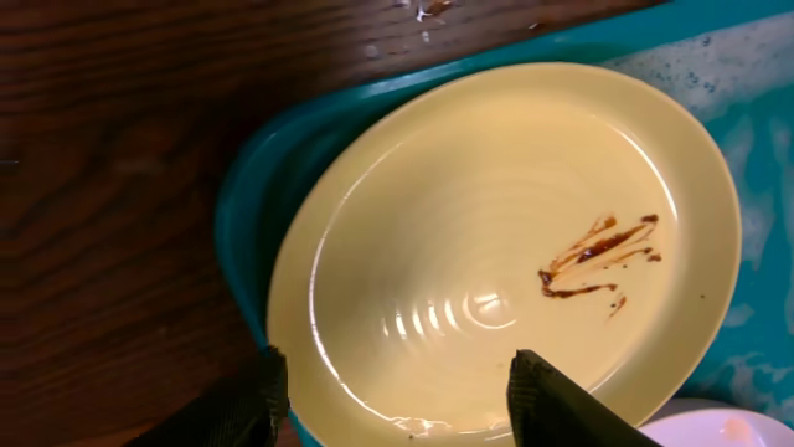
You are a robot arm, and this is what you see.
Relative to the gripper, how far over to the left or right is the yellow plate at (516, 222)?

0.05 m right

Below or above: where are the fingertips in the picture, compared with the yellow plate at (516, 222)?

below

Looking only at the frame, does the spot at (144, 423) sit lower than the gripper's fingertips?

yes

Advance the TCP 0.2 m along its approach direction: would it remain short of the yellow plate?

no

